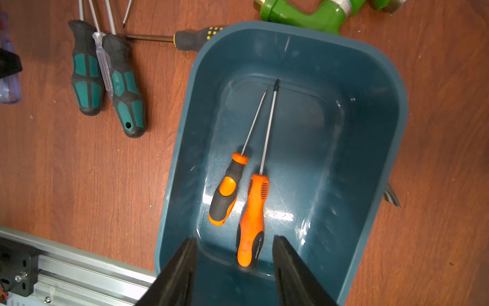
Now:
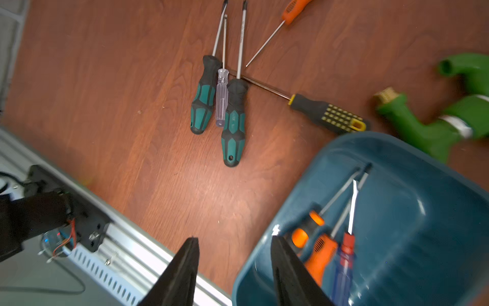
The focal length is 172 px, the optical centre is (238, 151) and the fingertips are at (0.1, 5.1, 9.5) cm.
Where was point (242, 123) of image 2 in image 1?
[131, 83]
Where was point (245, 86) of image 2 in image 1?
[123, 43]
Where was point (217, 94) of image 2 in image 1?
[100, 64]
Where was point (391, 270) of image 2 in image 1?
[330, 185]
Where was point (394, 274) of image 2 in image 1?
[333, 187]
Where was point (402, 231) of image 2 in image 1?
[329, 140]
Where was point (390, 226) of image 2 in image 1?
[317, 140]
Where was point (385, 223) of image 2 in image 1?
[311, 138]
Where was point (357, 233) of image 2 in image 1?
[282, 158]
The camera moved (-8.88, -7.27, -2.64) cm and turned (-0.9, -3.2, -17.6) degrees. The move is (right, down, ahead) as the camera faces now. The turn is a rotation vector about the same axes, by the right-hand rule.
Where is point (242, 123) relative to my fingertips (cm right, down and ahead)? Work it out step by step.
Match in image 1: (131, 83)
Lens distortion: small
With the camera's turn undone = (131, 83) rotated by (0.9, 3.2, 17.6) degrees = (168, 55)
Disparity in x = 168 - 242 = -74 px
Pixels from centre = 168 - 238 = -70 px
Depth = (focal length · move right - pixels from centre · move ahead) / disparity = (172 · (-8.88) - (-70) · (-2.64)) / (-74) = (-1527.36 - 184.8) / (-74) = -1712.16 / (-74) = 23.1 cm
Right of the camera ≈ 0.5 cm
Down from the camera ≈ -3.6 cm
Offset = (right, down, depth) - fingertips = (0.5, -3.6, 23.1) - (0.1, 5.1, 9.5) = (0.4, -8.7, 13.6) cm
Would closing now pinch that exact spot? no
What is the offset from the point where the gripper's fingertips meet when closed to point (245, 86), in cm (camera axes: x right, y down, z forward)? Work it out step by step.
Match in image 1: (123, 43)
Lens distortion: small
With the camera's turn undone = (123, 43) rotated by (0.9, 3.2, 17.6) degrees = (172, 15)
Disparity in x = 172 - 245 = -73 px
Pixels from centre = 172 - 238 = -66 px
Depth = (focal length · move right - pixels from centre · move ahead) / disparity = (172 · (-8.88) - (-66) · (-2.64)) / (-73) = (-1527.36 - 174.24) / (-73) = -1701.6 / (-73) = 23.3 cm
Right of the camera ≈ 0.9 cm
Down from the camera ≈ -8.2 cm
Offset = (right, down, depth) - fingertips = (0.9, -8.2, 23.3) - (0.1, 5.1, 9.5) = (0.8, -13.3, 13.8) cm
Would closing now pinch that exact spot? no
